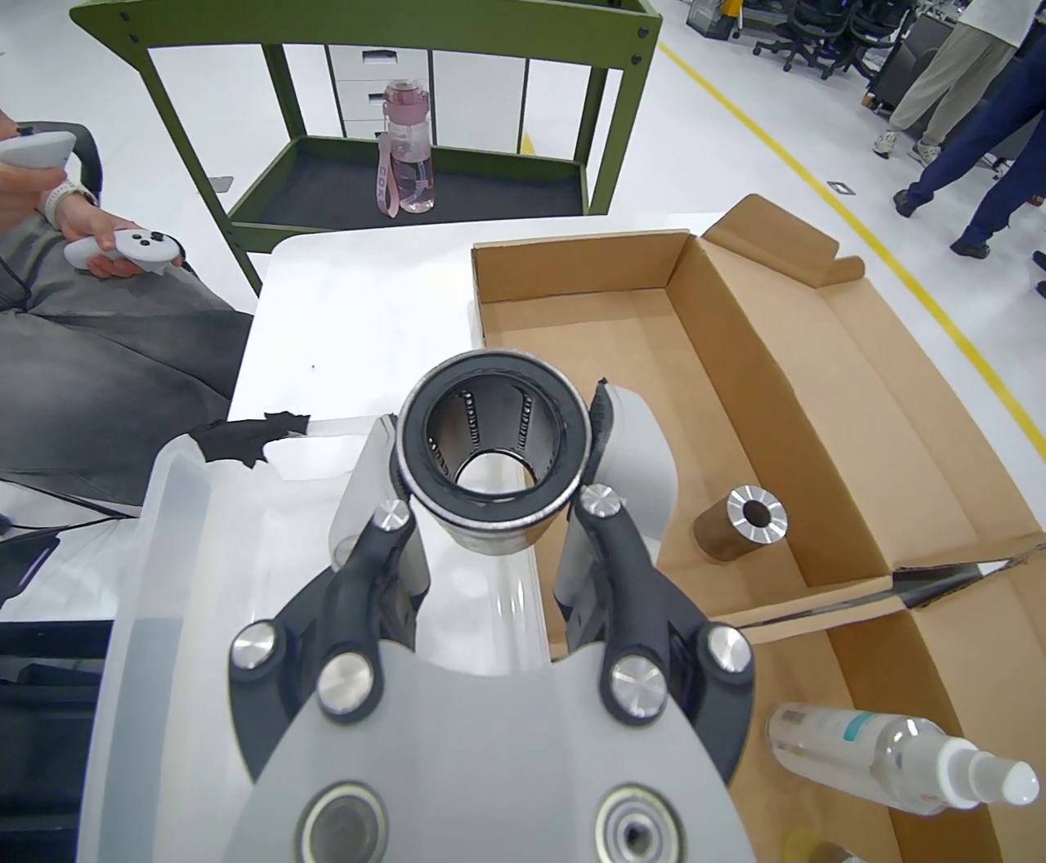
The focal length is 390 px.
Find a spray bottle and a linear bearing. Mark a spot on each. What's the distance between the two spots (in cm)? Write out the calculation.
Spray bottle: pixel (892, 756), depth ~ 14.1 cm
Linear bearing: pixel (489, 528), depth ~ 9.8 cm
Offset in the image plane ~ 20.4 cm
Depth offset = 14.1 - 9.8 = 4.3 cm
Total distance = sqrt(offset in the image plane**2 + depth offset**2) = sqrt(20.4**2 + 4.3**2) = 20.8 cm
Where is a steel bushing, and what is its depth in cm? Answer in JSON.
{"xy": [741, 525], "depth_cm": 23.7}
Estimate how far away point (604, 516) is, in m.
0.086
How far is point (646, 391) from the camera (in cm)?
34.7
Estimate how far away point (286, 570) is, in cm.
27.1
